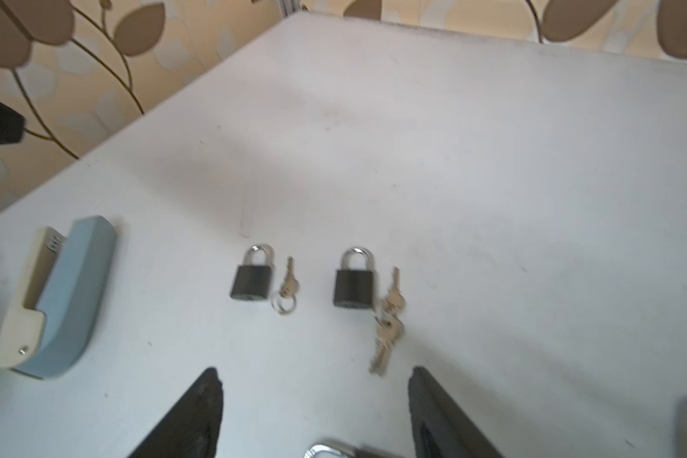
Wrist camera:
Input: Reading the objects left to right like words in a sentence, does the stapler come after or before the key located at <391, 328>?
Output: Before.
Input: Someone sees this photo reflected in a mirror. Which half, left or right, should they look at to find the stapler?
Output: Right.
